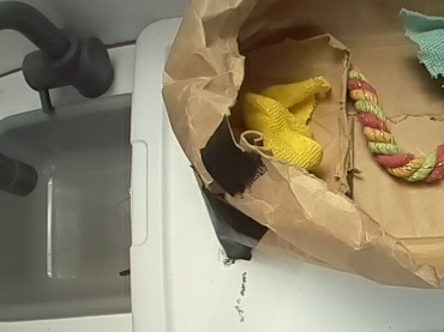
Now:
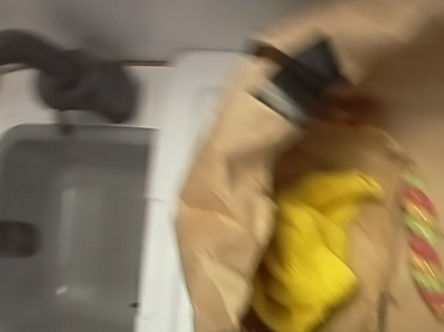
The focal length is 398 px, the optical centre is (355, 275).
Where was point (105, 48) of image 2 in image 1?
[82, 34]
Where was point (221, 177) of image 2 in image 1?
[200, 40]
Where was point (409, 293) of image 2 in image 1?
[370, 164]
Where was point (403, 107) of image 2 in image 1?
[338, 29]
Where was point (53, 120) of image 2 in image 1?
[37, 105]
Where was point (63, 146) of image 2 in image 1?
[47, 133]
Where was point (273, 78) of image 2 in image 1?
out of view
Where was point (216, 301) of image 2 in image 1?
[210, 110]
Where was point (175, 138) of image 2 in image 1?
[151, 90]
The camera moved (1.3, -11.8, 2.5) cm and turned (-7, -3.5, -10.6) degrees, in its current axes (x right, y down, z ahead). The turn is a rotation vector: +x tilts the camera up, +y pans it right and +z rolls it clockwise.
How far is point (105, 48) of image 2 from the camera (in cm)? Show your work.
Same point in image 1: (82, 34)
Lens distortion: too large to triangulate
Estimated depth: about 27.4 cm
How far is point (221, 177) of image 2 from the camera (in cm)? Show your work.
Same point in image 1: (200, 40)
Lens distortion: too large to triangulate
Estimated depth: about 15.9 cm
